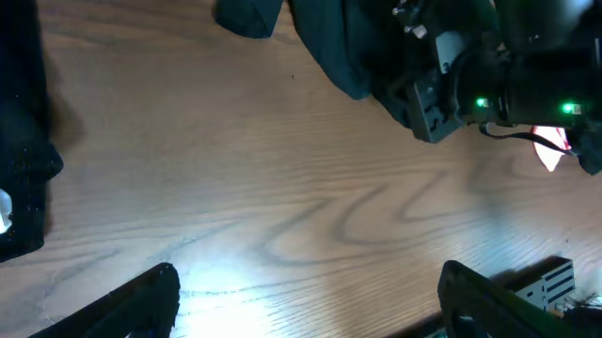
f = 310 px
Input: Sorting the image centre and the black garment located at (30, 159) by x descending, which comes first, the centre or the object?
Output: the centre
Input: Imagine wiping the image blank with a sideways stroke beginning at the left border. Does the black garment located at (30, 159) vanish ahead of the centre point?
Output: yes
